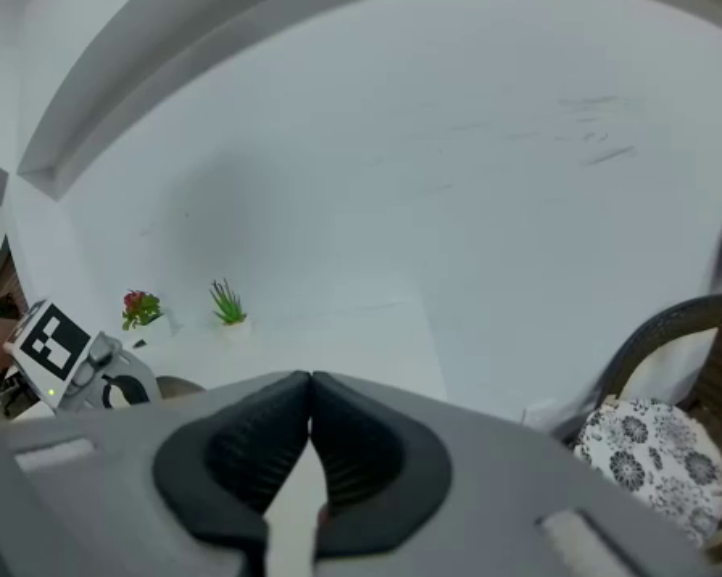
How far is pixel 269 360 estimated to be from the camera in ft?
1.25

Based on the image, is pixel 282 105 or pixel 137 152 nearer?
pixel 282 105

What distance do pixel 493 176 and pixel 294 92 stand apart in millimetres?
385

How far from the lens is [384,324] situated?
1.400 feet

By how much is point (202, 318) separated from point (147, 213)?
32.0 centimetres

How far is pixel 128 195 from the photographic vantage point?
441mm

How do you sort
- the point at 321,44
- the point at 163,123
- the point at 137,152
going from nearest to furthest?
the point at 321,44
the point at 163,123
the point at 137,152

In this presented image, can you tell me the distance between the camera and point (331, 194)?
0.41 metres

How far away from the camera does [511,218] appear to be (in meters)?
0.40

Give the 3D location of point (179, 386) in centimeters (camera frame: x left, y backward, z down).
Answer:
(22.7, -25.5, 13.6)

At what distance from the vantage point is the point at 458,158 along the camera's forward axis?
0.37 metres

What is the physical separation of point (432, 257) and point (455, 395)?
13.88 inches

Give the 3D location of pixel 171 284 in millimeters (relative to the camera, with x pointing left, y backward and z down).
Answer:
(503, -531, 4)

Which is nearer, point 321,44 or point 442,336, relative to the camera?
point 321,44

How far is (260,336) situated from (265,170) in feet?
1.08

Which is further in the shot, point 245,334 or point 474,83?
point 245,334

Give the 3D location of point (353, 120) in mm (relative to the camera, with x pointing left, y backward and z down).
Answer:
(3, -357, -286)

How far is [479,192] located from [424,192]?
0.10m

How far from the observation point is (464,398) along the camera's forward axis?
0.58m

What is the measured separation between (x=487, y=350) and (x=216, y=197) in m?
0.67

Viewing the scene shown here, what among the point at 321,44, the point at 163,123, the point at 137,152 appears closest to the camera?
the point at 321,44

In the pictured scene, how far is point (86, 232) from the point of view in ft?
1.67

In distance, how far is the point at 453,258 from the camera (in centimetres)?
44.0
